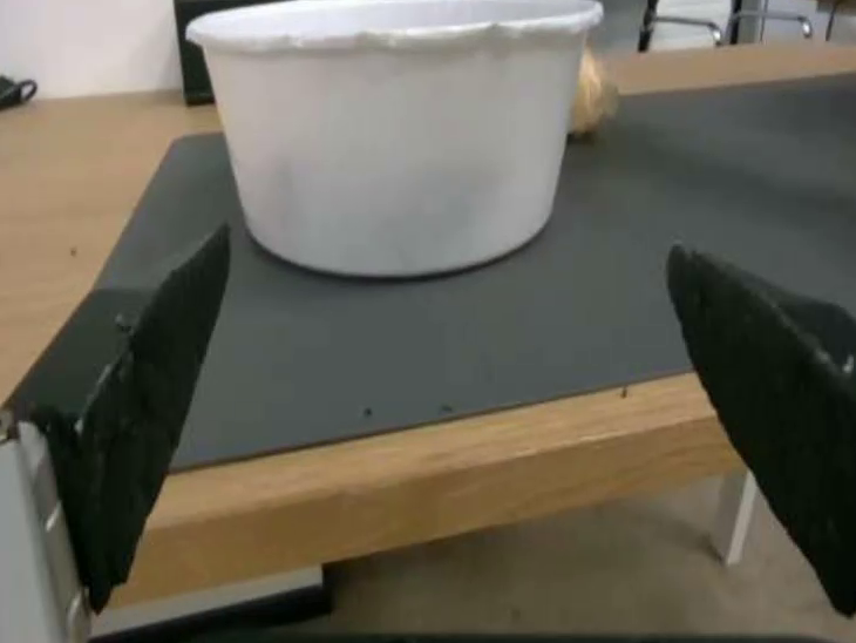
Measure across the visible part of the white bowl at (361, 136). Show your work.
Actual size: about 17.3 cm
Endpoints: (227, 143), (567, 126)
Size in pixels = sqrt((567 - 227)^2 + (143 - 126)^2) = 340 px
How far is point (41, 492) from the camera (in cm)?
6.8
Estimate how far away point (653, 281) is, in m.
0.277
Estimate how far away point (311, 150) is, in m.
0.254
